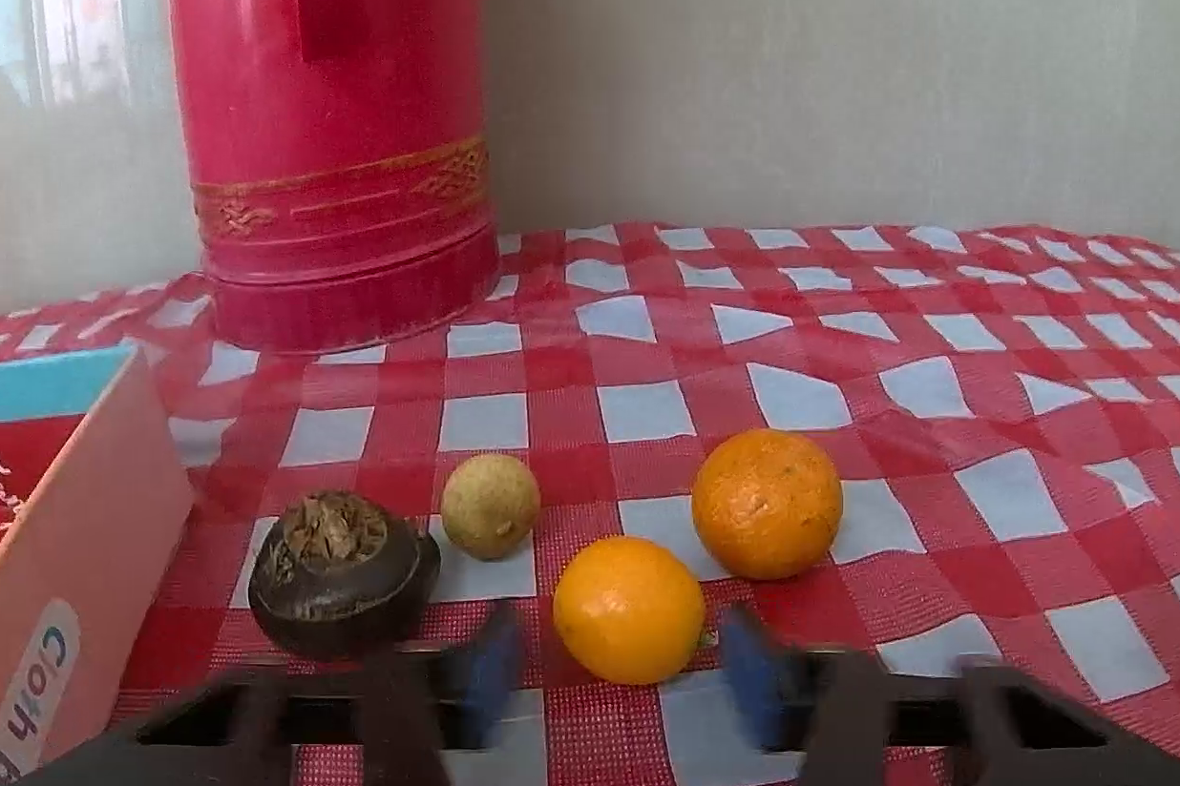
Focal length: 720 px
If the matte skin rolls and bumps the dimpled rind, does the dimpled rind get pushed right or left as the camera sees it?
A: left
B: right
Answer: B
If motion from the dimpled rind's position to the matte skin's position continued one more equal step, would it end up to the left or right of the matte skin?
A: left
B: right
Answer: A
